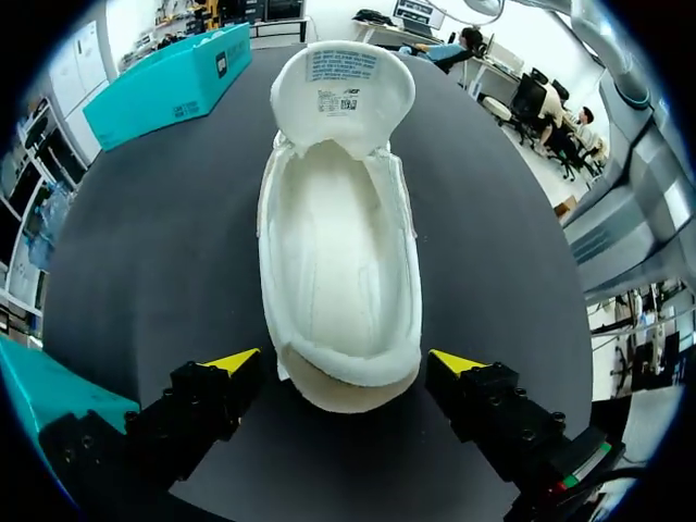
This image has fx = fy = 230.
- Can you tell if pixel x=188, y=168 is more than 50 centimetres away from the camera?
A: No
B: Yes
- A
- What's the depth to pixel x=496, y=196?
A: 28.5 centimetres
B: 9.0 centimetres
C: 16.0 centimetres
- A
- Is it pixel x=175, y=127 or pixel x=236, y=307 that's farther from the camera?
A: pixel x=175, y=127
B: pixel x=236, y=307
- A
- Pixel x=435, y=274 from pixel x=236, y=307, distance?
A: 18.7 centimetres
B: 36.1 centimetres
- A
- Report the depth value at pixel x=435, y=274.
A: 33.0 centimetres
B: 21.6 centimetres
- B
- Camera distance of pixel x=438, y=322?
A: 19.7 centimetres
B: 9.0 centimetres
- A
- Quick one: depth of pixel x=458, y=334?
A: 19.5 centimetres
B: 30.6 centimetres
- A
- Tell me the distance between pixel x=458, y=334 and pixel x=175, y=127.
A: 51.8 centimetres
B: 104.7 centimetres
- A
